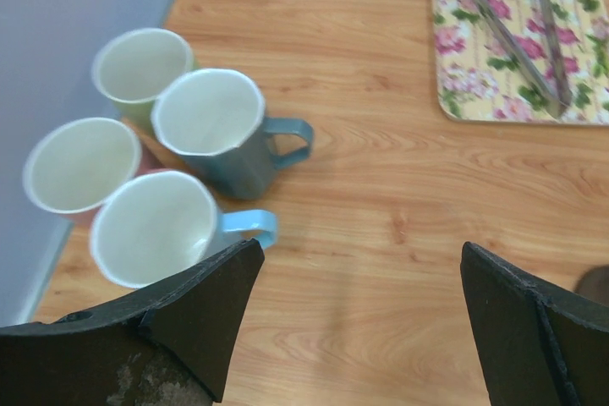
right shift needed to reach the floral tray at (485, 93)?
Yes

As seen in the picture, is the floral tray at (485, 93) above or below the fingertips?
Above

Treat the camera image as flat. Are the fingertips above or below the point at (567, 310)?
Above

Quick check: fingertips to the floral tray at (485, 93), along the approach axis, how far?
~0.282 m

